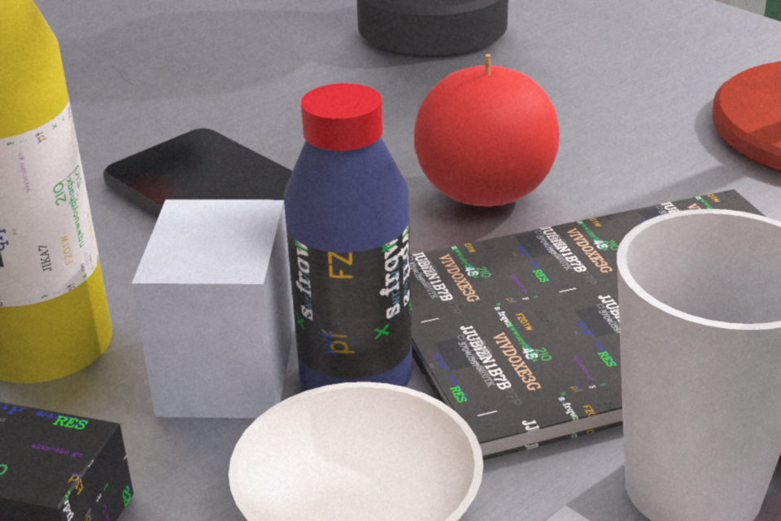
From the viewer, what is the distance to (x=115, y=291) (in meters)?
0.566

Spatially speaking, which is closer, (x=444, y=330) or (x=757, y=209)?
(x=444, y=330)

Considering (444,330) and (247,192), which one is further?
(247,192)

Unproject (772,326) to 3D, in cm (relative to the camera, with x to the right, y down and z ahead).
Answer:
(11.6, 2.0, 36.4)

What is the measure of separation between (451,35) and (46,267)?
0.370 m

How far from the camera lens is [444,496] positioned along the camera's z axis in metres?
0.436

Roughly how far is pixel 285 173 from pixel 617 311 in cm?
20.6

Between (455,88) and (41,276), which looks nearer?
(41,276)

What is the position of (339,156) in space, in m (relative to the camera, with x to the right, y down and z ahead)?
(-0.019, -0.038, 0.439)

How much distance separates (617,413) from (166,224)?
0.197 meters

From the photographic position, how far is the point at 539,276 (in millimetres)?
550

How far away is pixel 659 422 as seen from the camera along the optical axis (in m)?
0.402

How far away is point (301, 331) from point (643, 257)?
144 mm

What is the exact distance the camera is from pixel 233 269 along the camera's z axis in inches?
18.08

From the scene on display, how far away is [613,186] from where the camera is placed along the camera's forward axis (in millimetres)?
637

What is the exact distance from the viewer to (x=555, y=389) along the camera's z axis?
0.482 meters

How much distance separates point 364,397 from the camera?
1.534ft
